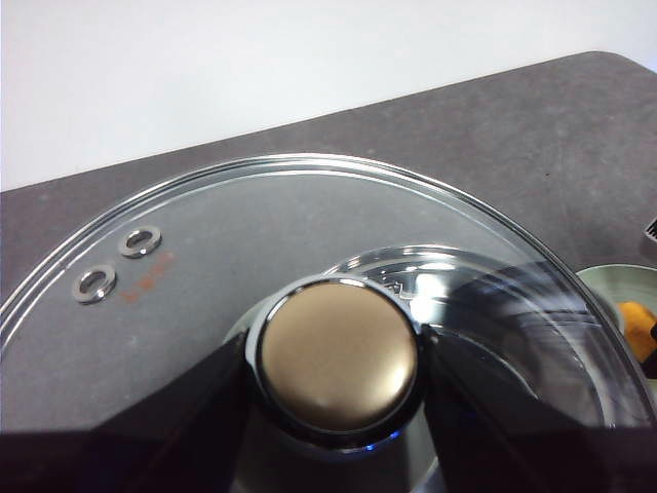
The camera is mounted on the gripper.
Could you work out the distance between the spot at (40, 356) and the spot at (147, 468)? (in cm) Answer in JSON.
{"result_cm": 10.9}
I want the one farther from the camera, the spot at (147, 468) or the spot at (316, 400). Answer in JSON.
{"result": "spot at (316, 400)"}
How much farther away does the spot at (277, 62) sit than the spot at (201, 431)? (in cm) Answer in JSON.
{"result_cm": 64.4}
